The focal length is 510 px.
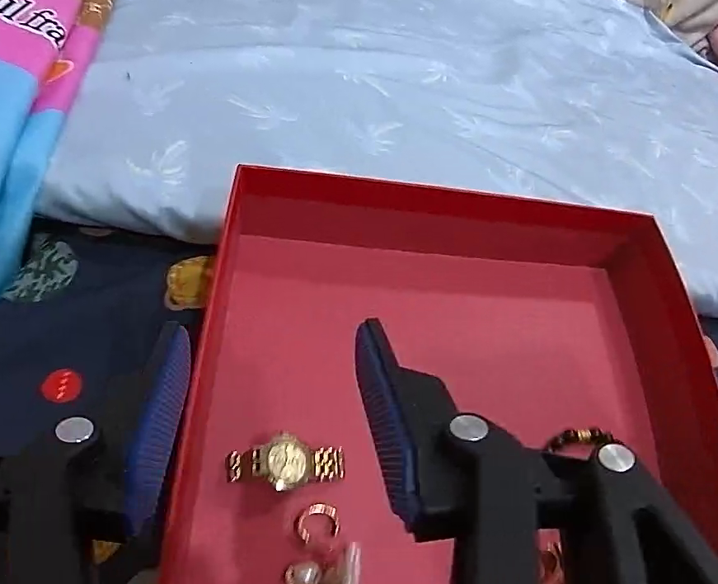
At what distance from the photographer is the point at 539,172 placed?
362 mm

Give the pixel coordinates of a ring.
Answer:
[317, 525]

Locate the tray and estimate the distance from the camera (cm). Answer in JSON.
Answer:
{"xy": [435, 193], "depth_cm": 24.1}

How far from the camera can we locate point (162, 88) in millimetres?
323

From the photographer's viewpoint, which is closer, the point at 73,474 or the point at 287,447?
the point at 73,474

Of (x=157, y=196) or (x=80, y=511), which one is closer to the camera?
(x=80, y=511)

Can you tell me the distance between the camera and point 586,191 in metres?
0.359

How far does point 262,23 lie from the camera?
0.448 meters

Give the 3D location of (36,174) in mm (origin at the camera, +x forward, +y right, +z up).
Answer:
(244, -186, 63)

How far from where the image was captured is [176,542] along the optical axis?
150mm

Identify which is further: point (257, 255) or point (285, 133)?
point (285, 133)

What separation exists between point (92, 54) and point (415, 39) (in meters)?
0.340

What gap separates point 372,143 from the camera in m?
0.339

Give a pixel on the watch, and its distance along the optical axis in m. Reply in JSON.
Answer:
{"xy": [287, 461], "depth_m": 0.187}

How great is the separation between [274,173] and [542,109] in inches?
13.14

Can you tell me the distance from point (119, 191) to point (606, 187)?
1.175ft

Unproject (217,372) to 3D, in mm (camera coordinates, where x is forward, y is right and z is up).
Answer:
(215, -61, -37)

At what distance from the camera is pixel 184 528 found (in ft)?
0.528

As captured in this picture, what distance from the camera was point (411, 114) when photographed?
38.0 cm

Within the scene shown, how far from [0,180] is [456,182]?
0.284 m
